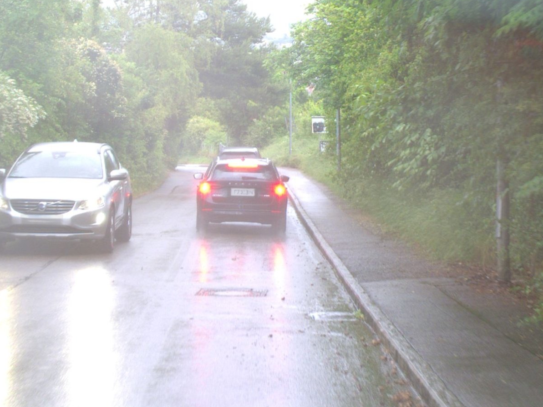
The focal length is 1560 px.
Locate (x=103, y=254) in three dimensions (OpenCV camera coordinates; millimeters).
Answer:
(-2558, 772, 23705)

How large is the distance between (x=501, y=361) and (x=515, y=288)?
5.56 meters

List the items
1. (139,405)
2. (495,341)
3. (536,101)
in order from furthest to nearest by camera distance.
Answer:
(536,101)
(495,341)
(139,405)

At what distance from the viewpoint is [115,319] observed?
49.2 feet

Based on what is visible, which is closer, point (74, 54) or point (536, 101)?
point (536, 101)

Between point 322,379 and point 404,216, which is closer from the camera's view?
point 322,379

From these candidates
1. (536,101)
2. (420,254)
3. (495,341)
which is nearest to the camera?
(495,341)

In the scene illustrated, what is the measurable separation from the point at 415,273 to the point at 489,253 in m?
0.97

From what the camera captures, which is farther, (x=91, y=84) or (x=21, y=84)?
(x=91, y=84)

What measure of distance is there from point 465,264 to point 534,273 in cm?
333

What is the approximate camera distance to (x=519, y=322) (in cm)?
1397

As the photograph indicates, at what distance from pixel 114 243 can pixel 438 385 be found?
13.9 metres

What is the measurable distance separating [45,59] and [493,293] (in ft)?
54.1

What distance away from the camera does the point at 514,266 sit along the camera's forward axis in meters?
16.7

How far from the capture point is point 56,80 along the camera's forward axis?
103 feet

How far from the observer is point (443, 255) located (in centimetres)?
2172

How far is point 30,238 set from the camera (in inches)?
903

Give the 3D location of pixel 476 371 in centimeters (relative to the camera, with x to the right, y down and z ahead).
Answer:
(140, 114, 1062)

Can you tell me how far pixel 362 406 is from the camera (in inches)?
388

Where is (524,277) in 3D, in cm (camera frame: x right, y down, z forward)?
(275, 80, 1691)

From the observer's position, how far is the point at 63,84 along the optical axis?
31.1 m

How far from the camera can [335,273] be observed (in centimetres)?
2140

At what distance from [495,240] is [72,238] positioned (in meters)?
7.64
